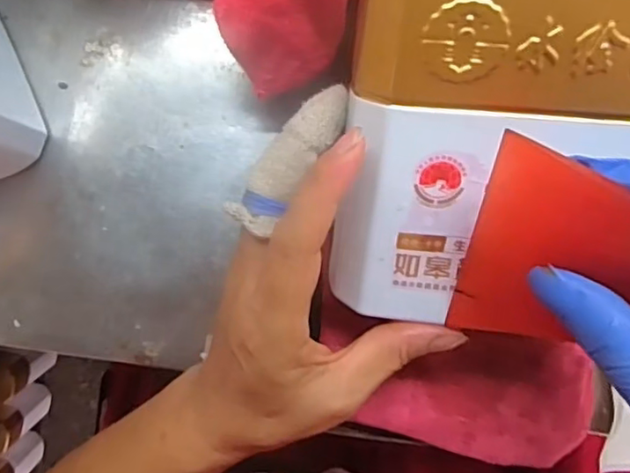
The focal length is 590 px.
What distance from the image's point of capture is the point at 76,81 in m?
0.33

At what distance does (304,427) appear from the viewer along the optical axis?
0.25 m

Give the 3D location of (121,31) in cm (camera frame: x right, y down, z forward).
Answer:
(-11.4, -12.1, 32.8)

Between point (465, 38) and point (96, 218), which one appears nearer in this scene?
point (465, 38)

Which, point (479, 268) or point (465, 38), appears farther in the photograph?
point (479, 268)

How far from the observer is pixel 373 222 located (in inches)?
8.93

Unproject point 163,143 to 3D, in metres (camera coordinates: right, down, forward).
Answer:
(-0.089, -0.054, 0.328)

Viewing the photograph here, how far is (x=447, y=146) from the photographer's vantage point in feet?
0.69

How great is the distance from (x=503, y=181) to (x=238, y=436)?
0.15 meters

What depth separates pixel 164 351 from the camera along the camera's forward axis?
0.33 metres

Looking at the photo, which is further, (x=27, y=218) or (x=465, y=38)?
(x=27, y=218)

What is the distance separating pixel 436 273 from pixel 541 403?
10.0 centimetres

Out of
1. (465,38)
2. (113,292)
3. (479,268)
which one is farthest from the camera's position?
(113,292)

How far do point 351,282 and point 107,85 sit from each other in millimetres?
190

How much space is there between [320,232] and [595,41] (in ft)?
0.34

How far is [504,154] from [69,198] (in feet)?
0.80

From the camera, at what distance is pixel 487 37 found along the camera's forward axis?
190 mm

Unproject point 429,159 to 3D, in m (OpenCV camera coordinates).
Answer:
(0.039, -0.028, 0.213)

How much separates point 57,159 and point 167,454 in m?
0.18

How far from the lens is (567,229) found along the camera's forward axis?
7.95 inches

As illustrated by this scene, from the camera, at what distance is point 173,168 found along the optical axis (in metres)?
0.33

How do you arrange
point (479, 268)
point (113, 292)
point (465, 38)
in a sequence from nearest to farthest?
point (465, 38)
point (479, 268)
point (113, 292)

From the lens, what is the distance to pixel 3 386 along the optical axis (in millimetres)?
724
